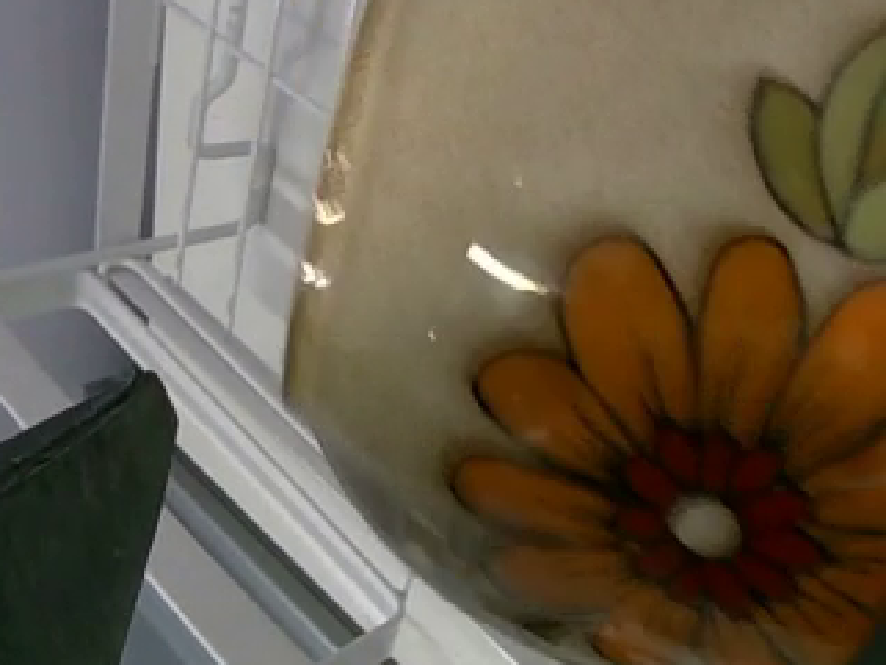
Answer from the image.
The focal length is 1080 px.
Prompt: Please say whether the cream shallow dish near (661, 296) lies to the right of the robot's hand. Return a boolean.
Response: true

